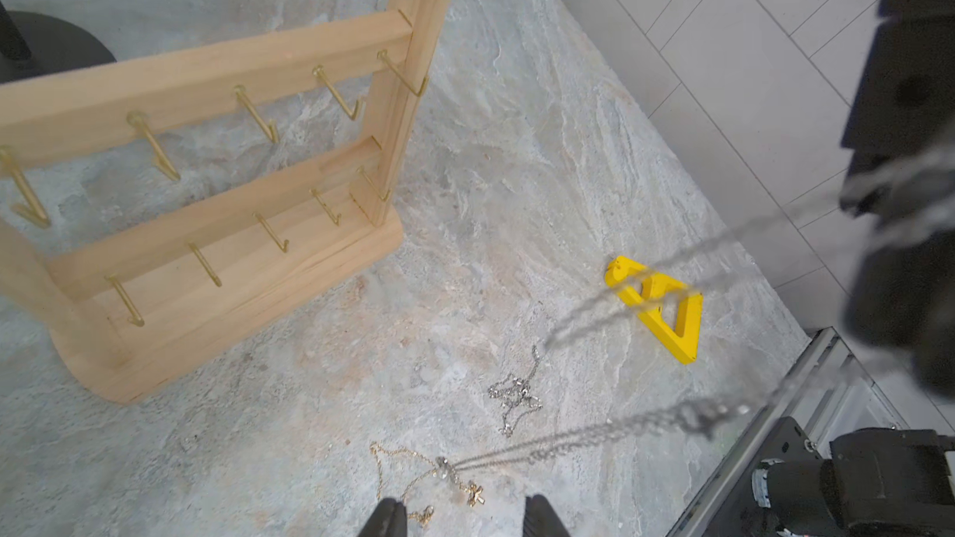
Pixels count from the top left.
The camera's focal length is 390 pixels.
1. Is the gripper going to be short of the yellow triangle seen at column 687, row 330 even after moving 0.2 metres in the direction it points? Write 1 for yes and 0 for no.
1
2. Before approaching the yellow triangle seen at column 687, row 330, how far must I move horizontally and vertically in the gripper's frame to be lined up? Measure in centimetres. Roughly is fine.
right: 25 centimetres, down: 15 centimetres
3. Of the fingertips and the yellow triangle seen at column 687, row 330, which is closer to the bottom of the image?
the fingertips
